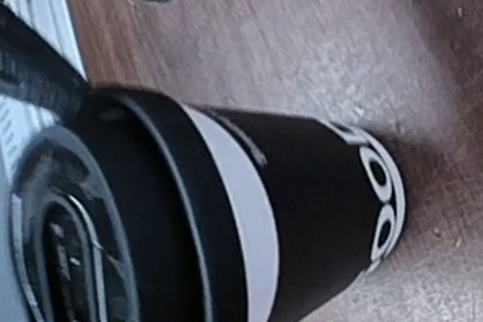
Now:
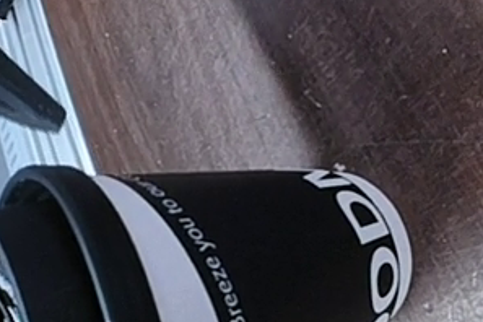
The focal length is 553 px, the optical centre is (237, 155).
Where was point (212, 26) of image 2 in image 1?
out of view
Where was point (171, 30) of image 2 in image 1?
out of view
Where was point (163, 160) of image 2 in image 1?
hidden
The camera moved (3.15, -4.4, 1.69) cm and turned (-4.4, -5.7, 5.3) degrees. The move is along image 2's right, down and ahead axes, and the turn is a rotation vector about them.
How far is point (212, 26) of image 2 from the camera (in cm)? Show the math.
Match in image 1: out of view, so can't triangulate
Depth ≈ 23.4 cm
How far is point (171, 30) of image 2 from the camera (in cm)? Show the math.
Match in image 1: out of view, so can't triangulate
Depth ≈ 25.5 cm
